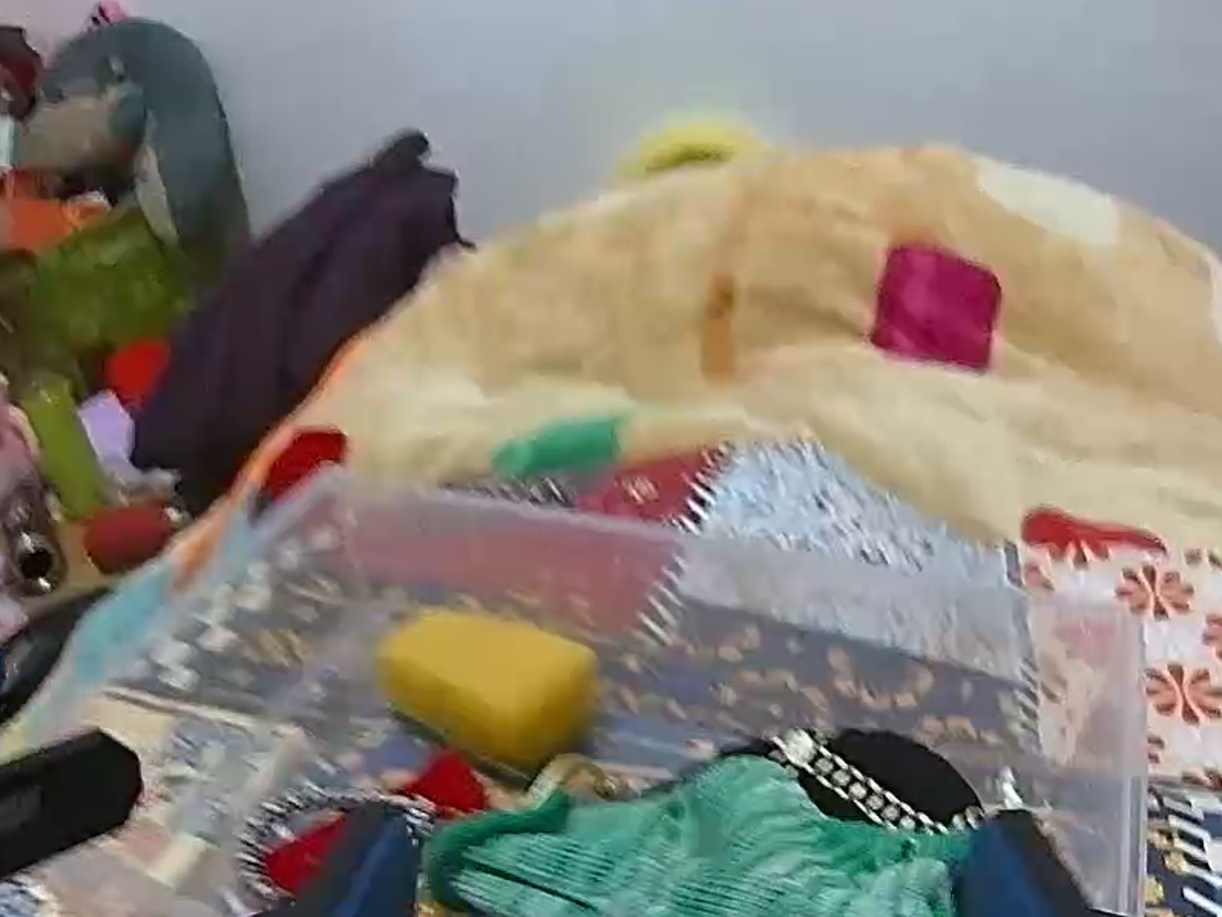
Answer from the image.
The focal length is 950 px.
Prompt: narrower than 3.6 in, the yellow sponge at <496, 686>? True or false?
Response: True.

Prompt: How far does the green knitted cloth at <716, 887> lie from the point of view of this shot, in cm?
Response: It's about 16.2 cm away.

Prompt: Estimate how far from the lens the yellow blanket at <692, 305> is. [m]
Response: Looks like 0.644 m.

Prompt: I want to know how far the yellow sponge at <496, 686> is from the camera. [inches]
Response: It's 11.0 in away.

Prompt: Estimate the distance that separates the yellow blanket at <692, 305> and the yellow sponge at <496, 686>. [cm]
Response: Somewhere around 43.5 cm.

